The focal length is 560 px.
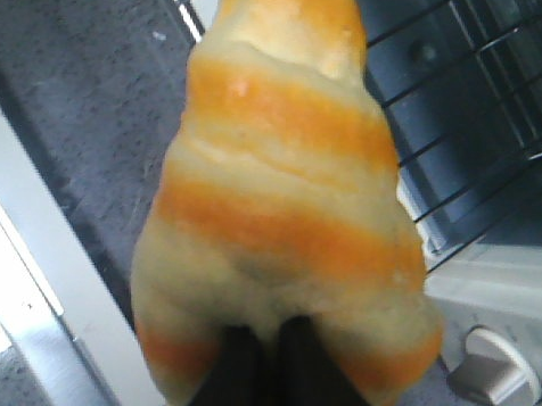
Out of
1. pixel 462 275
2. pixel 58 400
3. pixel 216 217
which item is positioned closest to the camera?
pixel 216 217

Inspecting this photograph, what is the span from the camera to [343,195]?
4.65 inches

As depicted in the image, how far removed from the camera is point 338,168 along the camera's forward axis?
0.390 ft

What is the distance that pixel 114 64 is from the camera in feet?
0.859

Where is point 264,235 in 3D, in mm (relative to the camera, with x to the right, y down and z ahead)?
(-1, 7, 113)

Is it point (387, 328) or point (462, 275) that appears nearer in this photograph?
point (387, 328)

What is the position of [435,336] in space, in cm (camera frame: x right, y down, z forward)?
(3.9, 3.2, 13.4)

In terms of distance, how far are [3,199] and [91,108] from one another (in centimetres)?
6.0

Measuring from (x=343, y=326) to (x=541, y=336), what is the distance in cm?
11.6

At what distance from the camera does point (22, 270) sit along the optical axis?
0.723ft

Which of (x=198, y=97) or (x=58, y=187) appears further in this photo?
(x=58, y=187)

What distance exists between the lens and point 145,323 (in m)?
0.130

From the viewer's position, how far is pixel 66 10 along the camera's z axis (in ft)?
0.841

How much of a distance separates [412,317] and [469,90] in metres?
0.204

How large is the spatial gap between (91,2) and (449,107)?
18.3 centimetres

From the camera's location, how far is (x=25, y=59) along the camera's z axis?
24.9 cm

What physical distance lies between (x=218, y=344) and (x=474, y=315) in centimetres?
14.6

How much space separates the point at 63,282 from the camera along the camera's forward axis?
0.736ft

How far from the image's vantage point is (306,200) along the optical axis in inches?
4.51

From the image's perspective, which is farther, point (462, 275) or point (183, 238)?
point (462, 275)

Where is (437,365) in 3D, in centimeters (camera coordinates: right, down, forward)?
(9.5, 9.2, 31.6)

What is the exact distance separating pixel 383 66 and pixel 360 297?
0.190 m

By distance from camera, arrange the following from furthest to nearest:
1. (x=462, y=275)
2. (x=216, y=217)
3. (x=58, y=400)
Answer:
(x=462, y=275) → (x=58, y=400) → (x=216, y=217)
